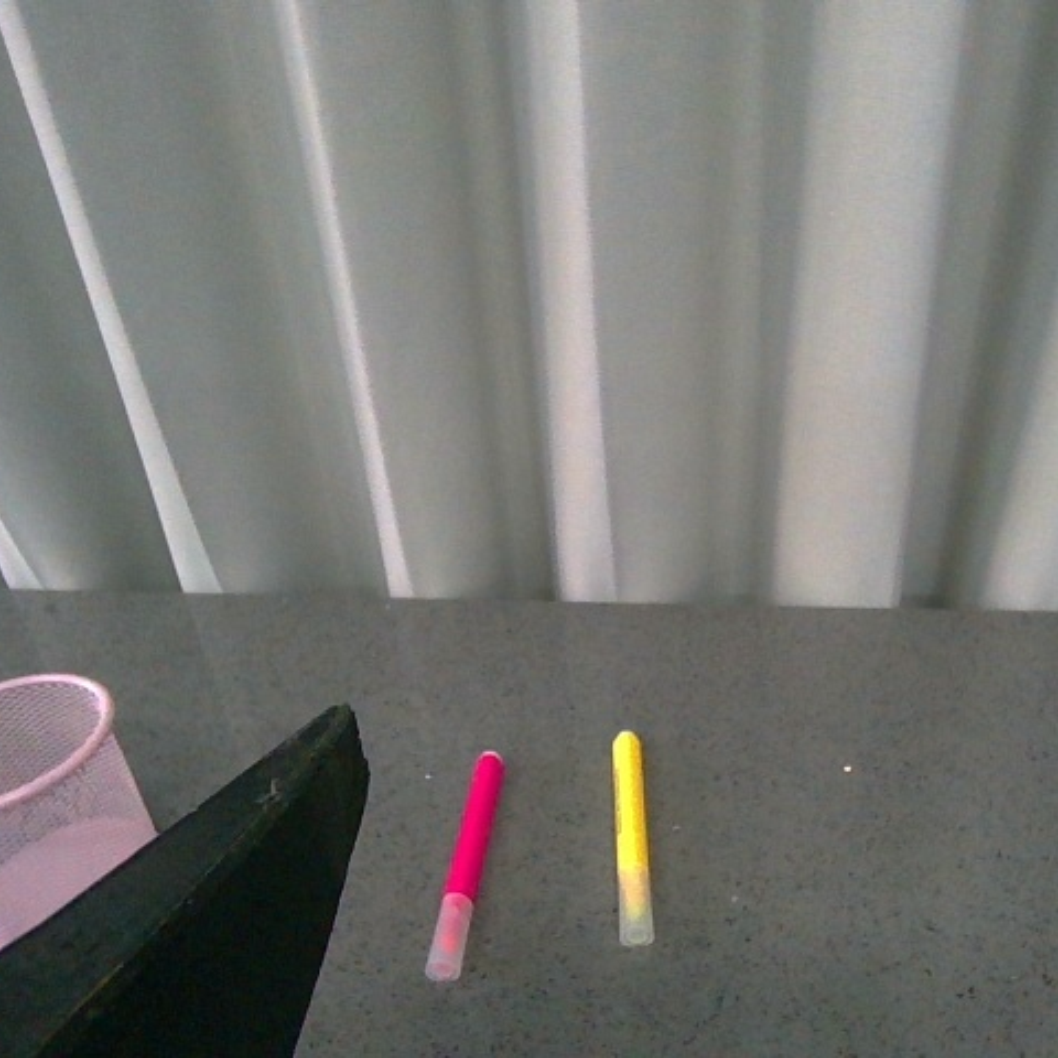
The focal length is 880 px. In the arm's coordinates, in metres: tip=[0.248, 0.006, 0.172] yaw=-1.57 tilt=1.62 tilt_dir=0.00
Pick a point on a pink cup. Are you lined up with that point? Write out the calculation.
Pink cup: pixel (36, 803)
Going straight down, the gripper lands: below the image
Offset right in the image ≈ -0.264 m
Offset up in the image ≈ 0.192 m
Image right, in the arm's axes = (cos(yaw), sin(yaw)) = (cos(-1.57), sin(-1.57)) = (0.001, -1.000)
Image up, in the arm's axes = (-sin(yaw), cos(yaw)) = (1.000, 0.001)
Move = offset right * image right + offset up * image up = -0.264 * (0.001, -1.000) + 0.192 * (1.000, 0.001) = (0.192, 0.264) m
Target = tip + move = (0.248, 0.006) + (0.192, 0.264) = (0.440, 0.270) m
Length of the move = sqrt(0.192^2 + 0.264^2) = 0.326 m
Lined up (within 0.02 m)? 0.326 >= 0.02, so no
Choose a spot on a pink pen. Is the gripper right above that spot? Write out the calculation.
Pink pen: pixel (463, 882)
Going straight down, the gripper lands: below the image
Offset right in the image ≈ -0.100 m
Offset up in the image ≈ 0.222 m
Image right, in the arm's axes = (cos(yaw), sin(yaw)) = (cos(-1.57), sin(-1.57)) = (0.001, -1.000)
Image up, in the arm's axes = (-sin(yaw), cos(yaw)) = (1.000, 0.001)
Move = offset right * image right + offset up * image up = -0.100 * (0.001, -1.000) + 0.222 * (1.000, 0.001) = (0.222, 0.100) m
Target = tip + move = (0.248, 0.006) + (0.222, 0.100) = (0.470, 0.106) m
Length of the move = sqrt(0.222^2 + 0.100^2) = 0.243 m
Lined up (within 0.02 m)? 0.243 >= 0.02, so no
